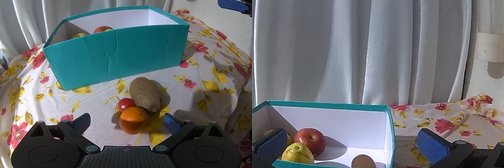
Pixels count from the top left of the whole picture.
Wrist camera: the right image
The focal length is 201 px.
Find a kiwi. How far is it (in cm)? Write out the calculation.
Pixel: (363, 162)
Endpoints: (351, 161), (373, 161)
Apparent size = 373 - 351 = 22 px
Actual size ≈ 4.0 cm
Distance from the camera = focal length · actual size / apparent size = 201 · 4.0 / 22 = 36.5 cm
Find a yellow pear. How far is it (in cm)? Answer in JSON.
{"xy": [298, 154], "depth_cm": 31.6}
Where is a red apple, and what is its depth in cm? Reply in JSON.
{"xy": [311, 140], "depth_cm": 39.2}
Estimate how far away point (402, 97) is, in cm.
64.7
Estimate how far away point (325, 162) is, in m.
0.39
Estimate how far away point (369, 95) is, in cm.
63.9
